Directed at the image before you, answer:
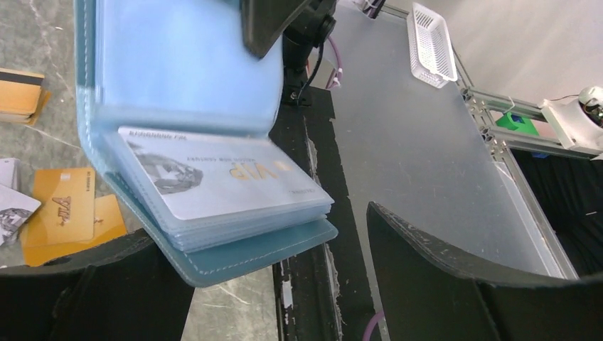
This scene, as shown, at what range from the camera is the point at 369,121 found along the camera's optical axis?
561 mm

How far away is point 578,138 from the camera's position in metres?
0.770

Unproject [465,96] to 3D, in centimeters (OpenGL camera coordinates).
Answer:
(40.2, 18.4, -74.4)

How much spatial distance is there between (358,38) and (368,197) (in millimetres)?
406

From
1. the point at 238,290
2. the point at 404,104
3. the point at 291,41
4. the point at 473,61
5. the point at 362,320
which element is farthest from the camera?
the point at 473,61

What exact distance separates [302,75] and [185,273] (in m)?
0.491

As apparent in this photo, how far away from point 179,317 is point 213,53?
116 millimetres

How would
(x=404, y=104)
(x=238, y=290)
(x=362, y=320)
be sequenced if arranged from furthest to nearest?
(x=404, y=104) > (x=362, y=320) > (x=238, y=290)

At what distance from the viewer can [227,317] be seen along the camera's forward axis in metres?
0.324

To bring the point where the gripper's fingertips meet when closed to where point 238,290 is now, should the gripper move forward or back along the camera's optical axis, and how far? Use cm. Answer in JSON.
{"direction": "forward", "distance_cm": 19.1}

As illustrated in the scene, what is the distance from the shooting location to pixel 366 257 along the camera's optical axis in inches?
16.41

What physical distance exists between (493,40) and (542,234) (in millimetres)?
1006

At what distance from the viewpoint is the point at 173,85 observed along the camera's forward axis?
0.135m

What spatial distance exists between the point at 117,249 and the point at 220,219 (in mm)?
31

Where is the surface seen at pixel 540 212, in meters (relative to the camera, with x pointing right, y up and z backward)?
(0.492, -0.083, -0.624)

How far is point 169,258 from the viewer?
0.091m

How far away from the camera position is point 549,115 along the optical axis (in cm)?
80.2

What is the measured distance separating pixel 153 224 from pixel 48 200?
307 millimetres

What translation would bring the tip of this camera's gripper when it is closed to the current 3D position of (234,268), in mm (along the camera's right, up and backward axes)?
(-16, -14, 48)

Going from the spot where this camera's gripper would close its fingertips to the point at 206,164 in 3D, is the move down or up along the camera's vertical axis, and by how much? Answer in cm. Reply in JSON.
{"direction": "up", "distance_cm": 2.1}

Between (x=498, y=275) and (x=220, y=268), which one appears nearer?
(x=498, y=275)

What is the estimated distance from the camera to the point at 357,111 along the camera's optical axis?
56.2 cm

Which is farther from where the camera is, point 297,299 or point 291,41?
point 291,41

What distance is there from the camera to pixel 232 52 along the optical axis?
155 mm

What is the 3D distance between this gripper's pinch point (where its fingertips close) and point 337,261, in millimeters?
272

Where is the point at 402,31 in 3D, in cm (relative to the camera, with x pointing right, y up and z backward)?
(26.6, 36.7, -79.5)

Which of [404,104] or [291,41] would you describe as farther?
[404,104]
